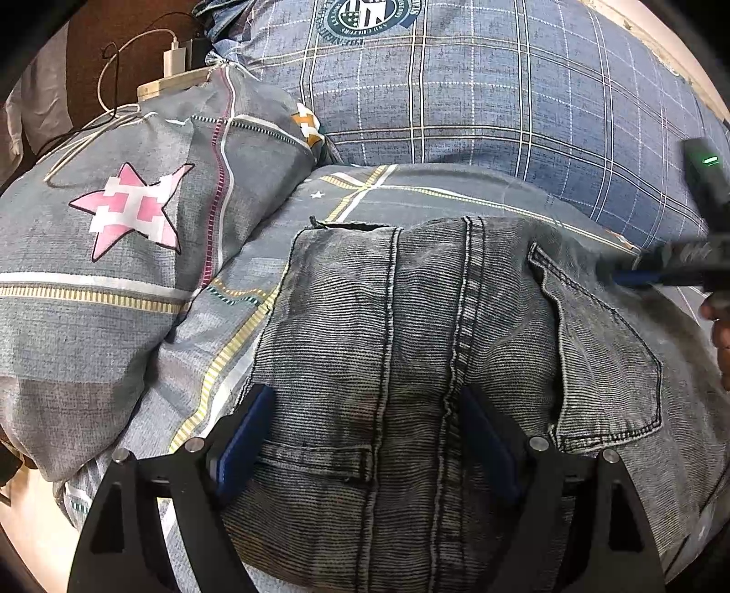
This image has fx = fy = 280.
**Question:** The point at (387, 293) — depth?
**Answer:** About 119 millimeters.

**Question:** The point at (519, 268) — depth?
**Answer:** About 118 millimeters.

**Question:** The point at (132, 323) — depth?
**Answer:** About 121 millimeters.

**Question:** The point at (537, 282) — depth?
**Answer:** About 119 millimeters.

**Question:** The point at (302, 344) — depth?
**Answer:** About 116 millimeters.

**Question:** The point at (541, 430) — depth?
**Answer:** About 85 millimeters.

